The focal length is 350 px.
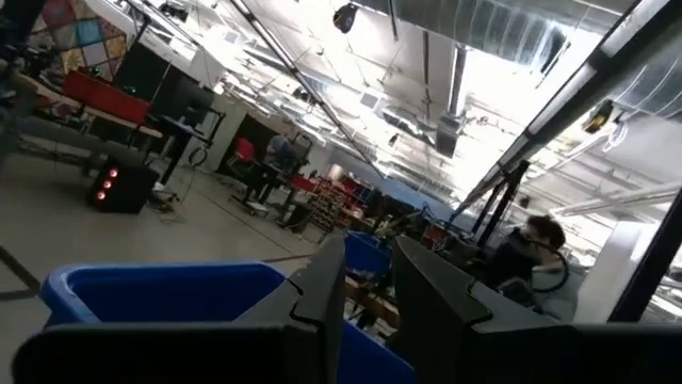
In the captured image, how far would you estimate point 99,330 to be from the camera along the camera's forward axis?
35mm

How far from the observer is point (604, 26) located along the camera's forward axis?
2046 mm

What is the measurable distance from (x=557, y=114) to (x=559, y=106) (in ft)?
0.29

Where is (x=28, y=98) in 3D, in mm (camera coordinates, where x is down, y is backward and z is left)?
(-766, -2721, 2507)

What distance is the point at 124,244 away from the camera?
277.6 centimetres

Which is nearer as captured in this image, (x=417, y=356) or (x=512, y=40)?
(x=417, y=356)

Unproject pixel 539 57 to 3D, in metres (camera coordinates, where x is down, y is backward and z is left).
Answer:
(-0.950, -2.359, -1.355)

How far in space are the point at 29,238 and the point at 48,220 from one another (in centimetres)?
37.7

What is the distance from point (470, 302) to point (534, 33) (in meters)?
2.75

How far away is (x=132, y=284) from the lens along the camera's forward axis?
0.44 metres

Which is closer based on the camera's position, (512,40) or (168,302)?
(168,302)

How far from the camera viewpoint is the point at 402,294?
0.09m

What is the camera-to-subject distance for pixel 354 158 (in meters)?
6.03

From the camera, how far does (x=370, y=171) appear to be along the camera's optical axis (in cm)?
599.7

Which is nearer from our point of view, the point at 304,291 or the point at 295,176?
the point at 304,291

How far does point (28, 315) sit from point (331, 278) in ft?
7.38

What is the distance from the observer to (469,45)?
2.59 metres
